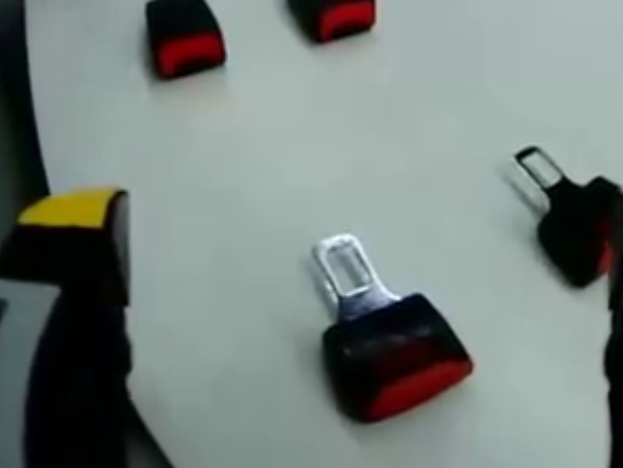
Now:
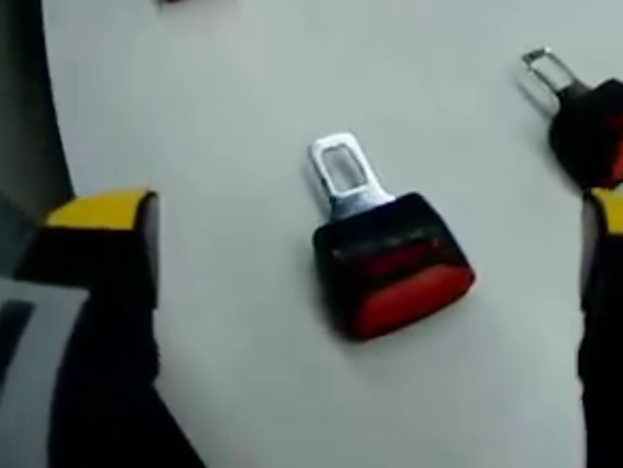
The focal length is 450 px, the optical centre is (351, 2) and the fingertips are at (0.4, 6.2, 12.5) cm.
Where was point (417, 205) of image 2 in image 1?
[421, 305]
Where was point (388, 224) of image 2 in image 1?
[394, 323]
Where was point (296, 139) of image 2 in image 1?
[297, 235]
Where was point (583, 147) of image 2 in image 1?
[571, 244]
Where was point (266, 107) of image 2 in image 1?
[266, 201]
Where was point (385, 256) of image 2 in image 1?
[393, 352]
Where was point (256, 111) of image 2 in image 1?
[256, 205]
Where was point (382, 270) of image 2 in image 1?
[390, 365]
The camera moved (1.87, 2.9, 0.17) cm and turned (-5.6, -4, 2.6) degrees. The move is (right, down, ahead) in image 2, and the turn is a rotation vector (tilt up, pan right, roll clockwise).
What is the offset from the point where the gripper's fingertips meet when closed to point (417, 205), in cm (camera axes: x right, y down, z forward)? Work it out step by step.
Match in image 1: (421, 305)
Lens distortion: too large to triangulate
Estimated depth ~ 15.5 cm
Right of the camera ~ 2.5 cm
Down from the camera ~ 7.6 cm
Offset = (right, down, depth) - fingertips = (2.5, 7.6, 15.5) - (0.4, 6.2, 12.5) = (2.1, 1.4, 3.0) cm
If I closed now, would that point be between the fingertips? no
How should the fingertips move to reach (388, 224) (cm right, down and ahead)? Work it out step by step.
Match in image 1: (394, 323)
Lens distortion: too large to triangulate
Estimated depth ~ 14.7 cm
Right of the camera ~ 1.3 cm
Down from the camera ~ 8.0 cm
Offset = (right, down, depth) - fingertips = (1.3, 8.0, 14.7) - (0.4, 6.2, 12.5) = (0.9, 1.8, 2.2) cm
If I closed now, would that point be between the fingertips? no
